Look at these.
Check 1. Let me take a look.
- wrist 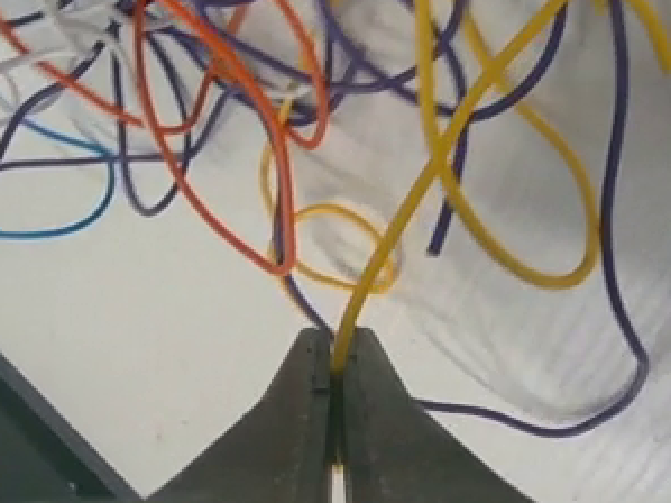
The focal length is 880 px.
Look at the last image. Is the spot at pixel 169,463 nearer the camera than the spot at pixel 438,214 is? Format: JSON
{"estimate": false}
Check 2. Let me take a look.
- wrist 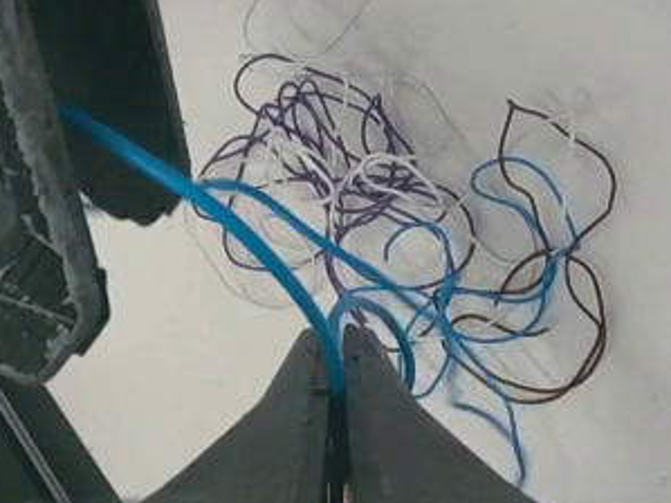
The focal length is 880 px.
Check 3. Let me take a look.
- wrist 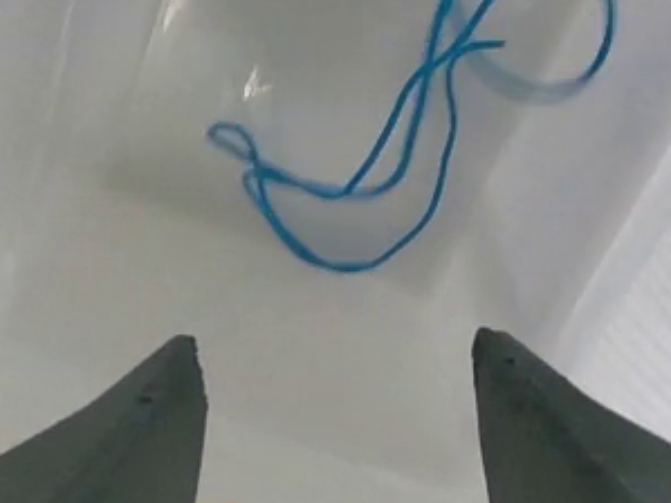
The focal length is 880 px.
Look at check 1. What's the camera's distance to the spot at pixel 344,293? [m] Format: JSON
{"estimate_m": 0.205}
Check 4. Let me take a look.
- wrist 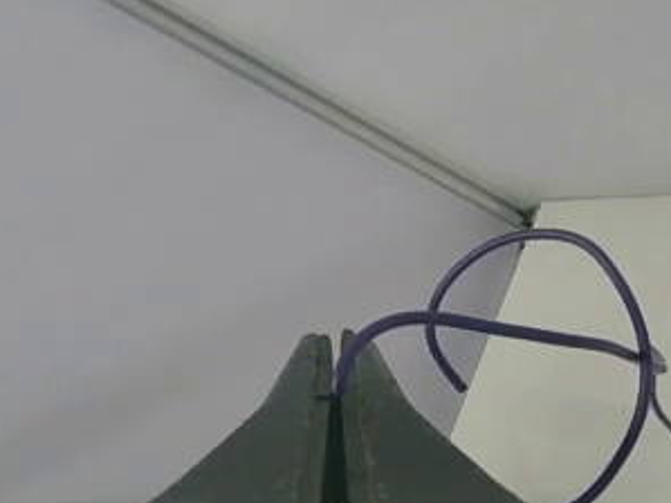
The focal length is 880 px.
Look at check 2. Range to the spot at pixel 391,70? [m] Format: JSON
{"estimate_m": 0.423}
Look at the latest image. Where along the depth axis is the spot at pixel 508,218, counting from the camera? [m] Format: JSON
{"estimate_m": 1.143}
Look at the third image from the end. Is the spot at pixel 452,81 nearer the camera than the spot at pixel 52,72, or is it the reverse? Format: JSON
{"estimate": "spot at pixel 52,72"}
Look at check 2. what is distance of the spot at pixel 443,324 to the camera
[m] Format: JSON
{"estimate_m": 0.389}
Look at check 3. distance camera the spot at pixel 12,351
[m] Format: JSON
{"estimate_m": 0.171}
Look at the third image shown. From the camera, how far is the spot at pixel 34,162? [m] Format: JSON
{"estimate_m": 0.181}
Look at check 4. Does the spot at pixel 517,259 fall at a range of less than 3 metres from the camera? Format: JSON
{"estimate": true}
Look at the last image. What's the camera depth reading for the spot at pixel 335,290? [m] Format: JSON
{"estimate_m": 1.063}
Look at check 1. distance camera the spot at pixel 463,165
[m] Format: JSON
{"estimate_m": 0.167}
